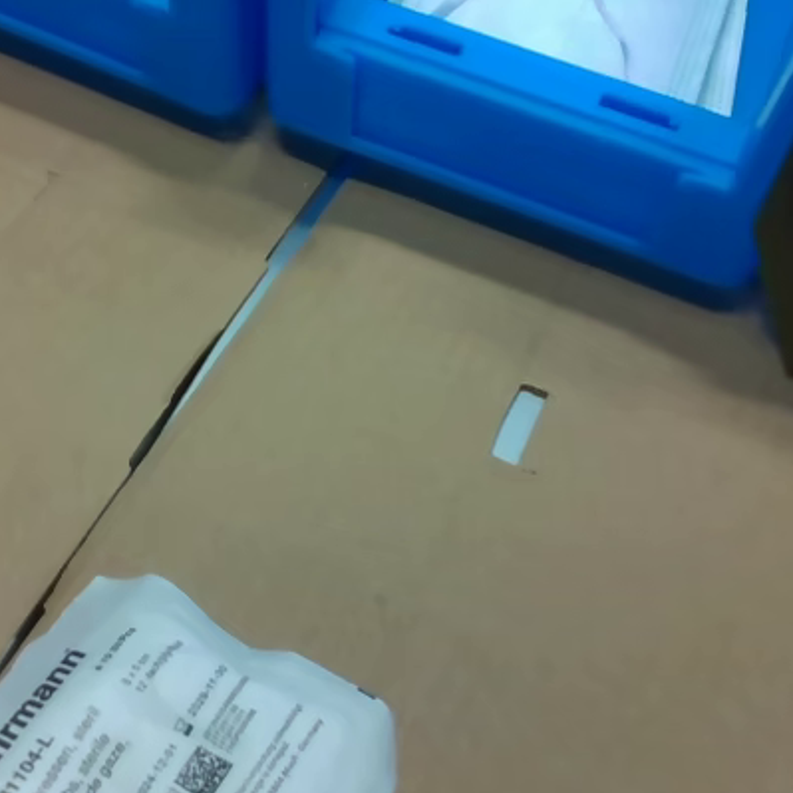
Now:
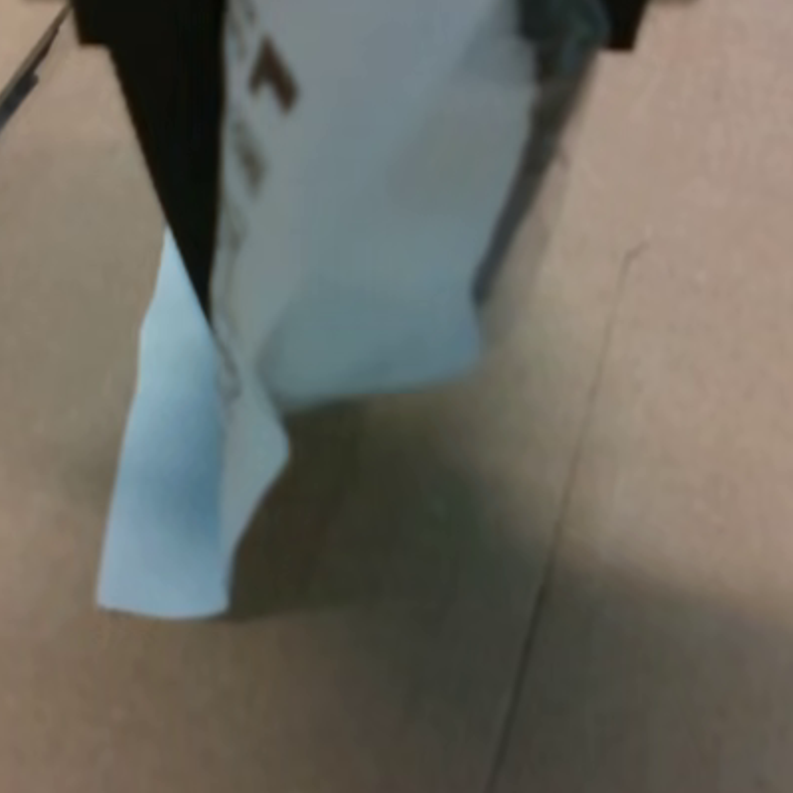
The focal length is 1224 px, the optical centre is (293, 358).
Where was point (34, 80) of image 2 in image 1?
[44, 613]
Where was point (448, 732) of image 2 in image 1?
out of view
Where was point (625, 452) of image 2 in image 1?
out of view
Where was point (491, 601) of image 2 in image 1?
out of view
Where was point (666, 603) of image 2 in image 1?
out of view
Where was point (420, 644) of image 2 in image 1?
out of view
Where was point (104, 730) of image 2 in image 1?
out of view
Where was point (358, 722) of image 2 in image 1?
out of view
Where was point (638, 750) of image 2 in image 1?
out of view
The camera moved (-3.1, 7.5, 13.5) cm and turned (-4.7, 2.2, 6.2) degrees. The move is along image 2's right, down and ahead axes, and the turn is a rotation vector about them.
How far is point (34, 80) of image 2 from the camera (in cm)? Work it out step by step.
In image 1: (44, 613)
Lens distortion: small
With the camera's turn undone = (44, 613) rotated by (4.7, -2.2, -6.2) degrees = (22, 539)
Disparity in y = 539 - 80 = 459 px
Pixels from centre = 539 - 358 = 181 px
Depth = (focal length × move down - pixels from centre × move ahead) / disparity = (1224 × 7.5 - 181 × 13.5) / 459 = (9180 - 2443.5) / 459 = 6736.5 / 459 = 14.7 cm
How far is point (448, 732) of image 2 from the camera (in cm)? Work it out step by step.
In image 1: out of view, so can't triangulate
Depth ≈ 10.6 cm
